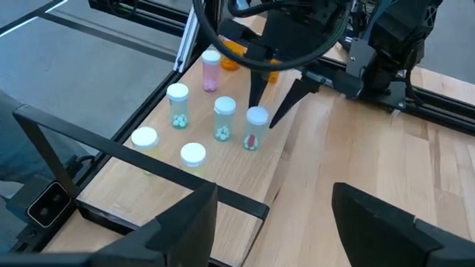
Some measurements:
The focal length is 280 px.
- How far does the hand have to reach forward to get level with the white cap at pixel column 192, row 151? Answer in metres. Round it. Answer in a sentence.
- For the fingertips to be even with the white cap at pixel column 192, row 151, the arm must advance 0.18 m.
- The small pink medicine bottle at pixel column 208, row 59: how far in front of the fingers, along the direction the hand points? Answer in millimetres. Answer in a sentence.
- Along the gripper's pointing direction, the small pink medicine bottle at pixel column 208, row 59 lies ahead of the fingertips by 319 mm.
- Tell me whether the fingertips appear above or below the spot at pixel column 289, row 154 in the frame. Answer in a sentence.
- In the frame, the fingertips are below the spot at pixel column 289, row 154.
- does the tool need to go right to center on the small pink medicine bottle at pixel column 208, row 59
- No
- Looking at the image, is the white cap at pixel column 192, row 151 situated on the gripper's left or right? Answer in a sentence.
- Relative to the gripper, the white cap at pixel column 192, row 151 is on the left.
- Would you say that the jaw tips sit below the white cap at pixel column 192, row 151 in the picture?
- Yes.
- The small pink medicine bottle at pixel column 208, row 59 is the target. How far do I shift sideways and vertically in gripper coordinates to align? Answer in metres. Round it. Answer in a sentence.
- In the tool frame, pointing the fingers straight at the small pink medicine bottle at pixel column 208, row 59 calls for a shift of 0.07 m to the left and 0.04 m up.
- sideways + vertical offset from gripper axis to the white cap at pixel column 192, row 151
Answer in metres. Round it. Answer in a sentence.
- The alignment correction needed for the white cap at pixel column 192, row 151 in the tool frame is 0.07 m to the left and 0.05 m down.
